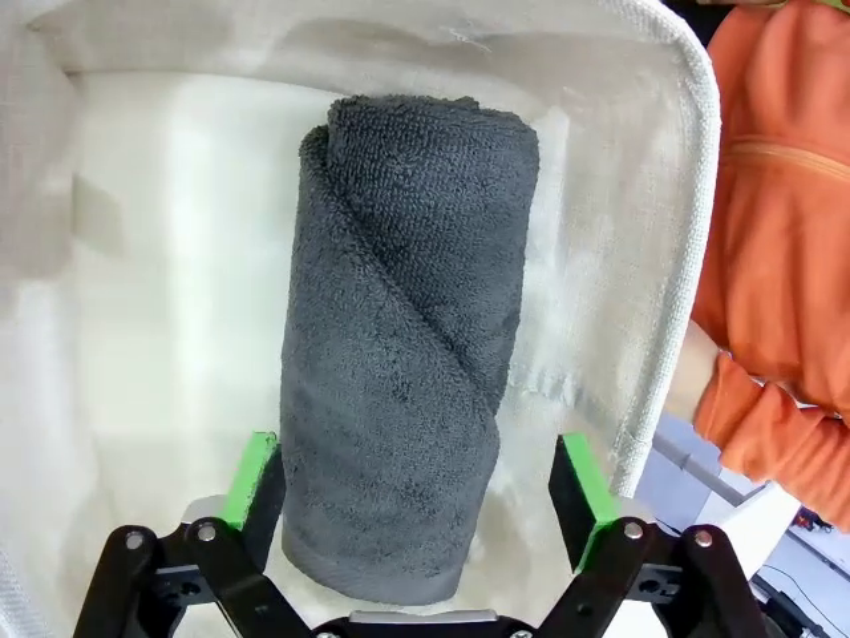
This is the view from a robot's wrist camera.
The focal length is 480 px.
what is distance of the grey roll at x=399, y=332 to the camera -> 14.9 centimeters
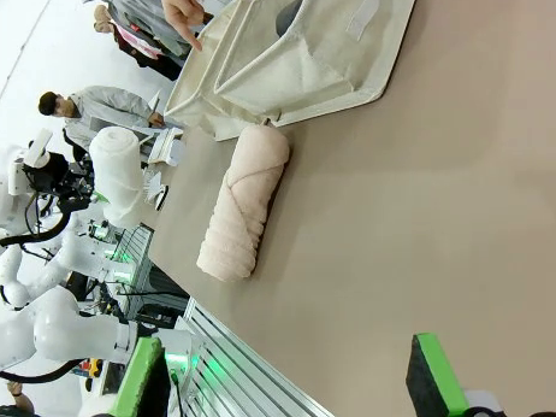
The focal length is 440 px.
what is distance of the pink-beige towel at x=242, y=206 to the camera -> 56.9 centimeters
